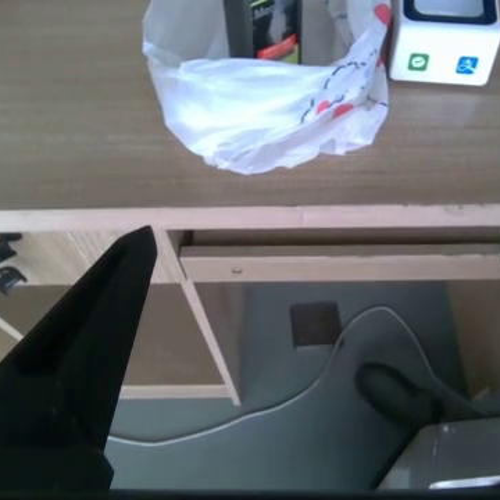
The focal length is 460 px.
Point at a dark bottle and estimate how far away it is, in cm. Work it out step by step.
Pixel: (263, 29)
Endpoints: (228, 31), (300, 31)
Size in the image = 300 - 228 = 72 px
Actual size ≈ 6.1 cm
Depth = focal length · actual size / size in the image = 460 · 6.1 / 72 = 39.0 cm
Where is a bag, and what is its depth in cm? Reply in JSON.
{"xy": [260, 113], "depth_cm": 31.8}
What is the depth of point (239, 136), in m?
0.330
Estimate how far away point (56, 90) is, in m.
0.420
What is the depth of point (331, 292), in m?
1.065
